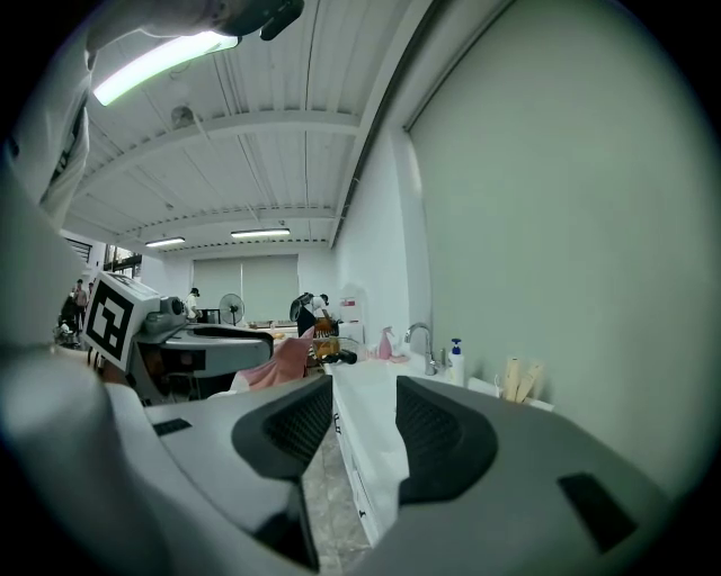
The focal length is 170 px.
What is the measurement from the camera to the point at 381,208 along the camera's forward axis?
135.7 centimetres

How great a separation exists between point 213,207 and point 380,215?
310.3 cm

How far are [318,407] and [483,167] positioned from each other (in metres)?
0.982

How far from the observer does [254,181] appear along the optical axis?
1954 mm

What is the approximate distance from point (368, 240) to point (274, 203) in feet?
6.928

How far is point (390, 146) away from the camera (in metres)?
1.079

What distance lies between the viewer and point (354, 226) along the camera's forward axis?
2351mm

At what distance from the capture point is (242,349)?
5.24 inches

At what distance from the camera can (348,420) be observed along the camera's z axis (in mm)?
436

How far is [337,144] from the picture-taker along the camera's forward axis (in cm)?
156.3

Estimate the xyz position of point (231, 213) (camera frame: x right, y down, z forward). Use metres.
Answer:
(-2.469, -1.475, 2.547)

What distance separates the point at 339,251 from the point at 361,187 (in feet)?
6.454

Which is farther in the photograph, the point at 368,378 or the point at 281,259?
the point at 281,259

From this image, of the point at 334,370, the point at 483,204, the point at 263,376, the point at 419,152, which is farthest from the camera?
the point at 263,376

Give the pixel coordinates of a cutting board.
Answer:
(516,383)

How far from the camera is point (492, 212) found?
1.902 feet

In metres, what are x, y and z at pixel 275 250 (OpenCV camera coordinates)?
(-2.491, -1.178, 4.428)

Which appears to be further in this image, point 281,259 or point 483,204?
point 281,259
